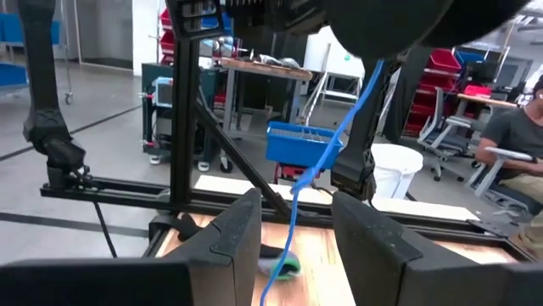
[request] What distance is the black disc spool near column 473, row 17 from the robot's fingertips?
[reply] approximately 85 mm
